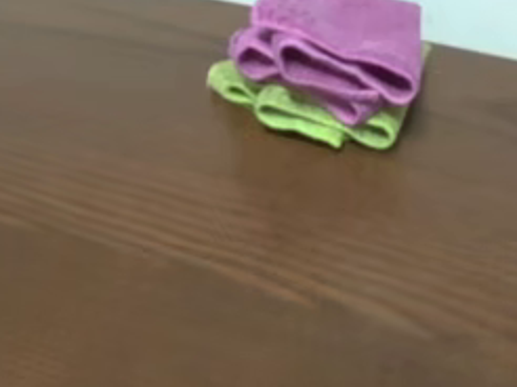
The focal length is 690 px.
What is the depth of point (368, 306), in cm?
34.2
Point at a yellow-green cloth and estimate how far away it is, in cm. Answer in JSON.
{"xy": [282, 108], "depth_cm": 44.2}
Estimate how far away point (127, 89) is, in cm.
49.4
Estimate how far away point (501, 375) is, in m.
0.315
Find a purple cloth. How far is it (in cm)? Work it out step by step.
Pixel: (328, 41)
Opposite edges: (249, 28), (418, 73)
Size in the image = √((418 - 249)² + (73 - 28)²) = 175 px
True size ≈ 10.6 cm
Depth = focal length · true size / size in the image = 690 · 10.6 / 175 = 41.8 cm
